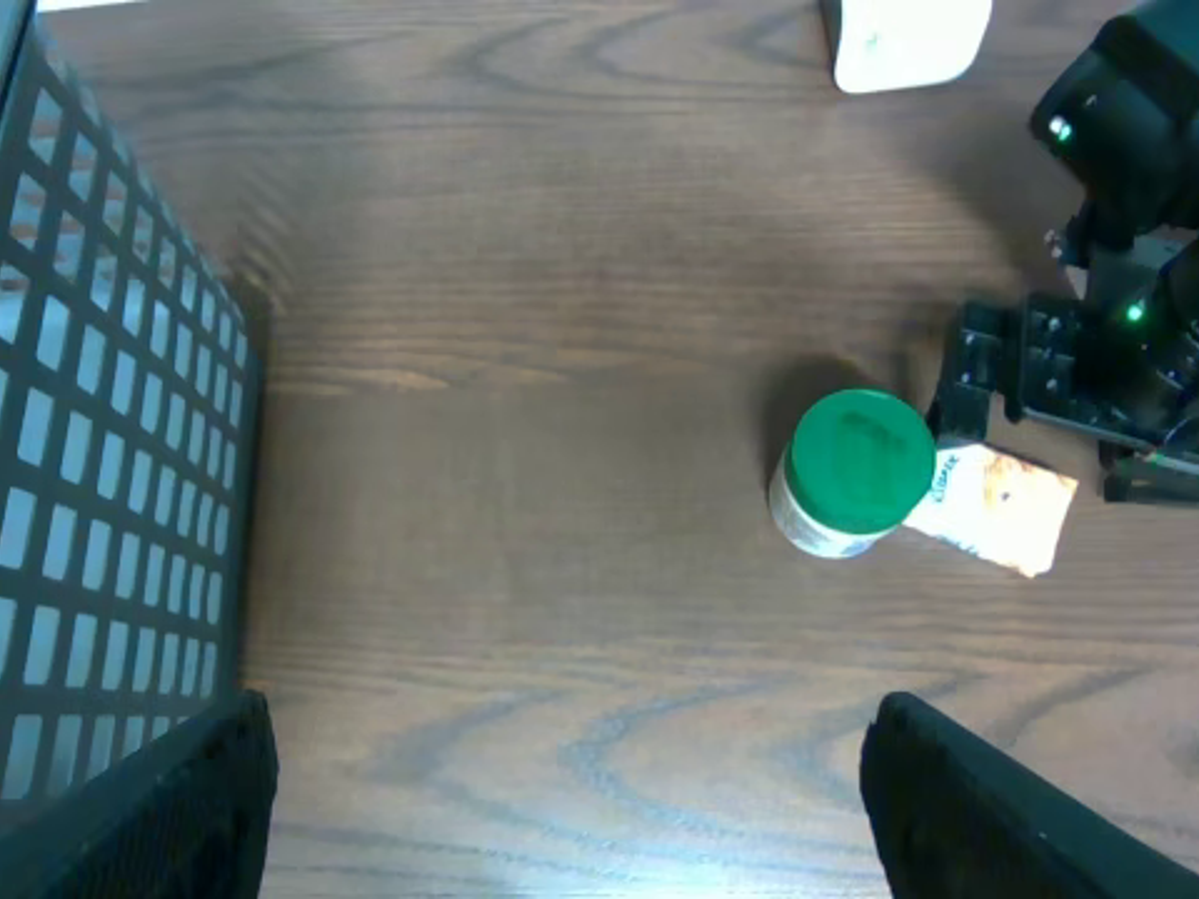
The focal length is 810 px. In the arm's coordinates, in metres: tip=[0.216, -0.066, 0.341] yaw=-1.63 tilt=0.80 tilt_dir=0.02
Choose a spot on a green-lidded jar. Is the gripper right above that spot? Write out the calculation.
Green-lidded jar: pixel (853, 475)
Where the gripper would land: (613, 740)
Gap right in the picture ≈ 0.111 m
Gap up in the picture ≈ 0.114 m
Picture right, in the arm's axes = (cos(yaw), sin(yaw)) = (cos(-1.63), sin(-1.63)) = (-0.059, -0.998)
Picture up, in the arm's axes = (-sin(yaw), cos(yaw)) = (0.998, -0.059)
Move = gap right × picture right + gap up × picture up = 0.111 × (-0.059, -0.998) + 0.114 × (0.998, -0.059) = (0.107, -0.118) m
Goal = tip + move = (0.216, -0.066) + (0.107, -0.118) = (0.323, -0.184) m
Distance to move = √(0.107² + (-0.118)²) = 0.159 m
Lined up (within 0.02 m)? 0.159 ≥ 0.02, so no
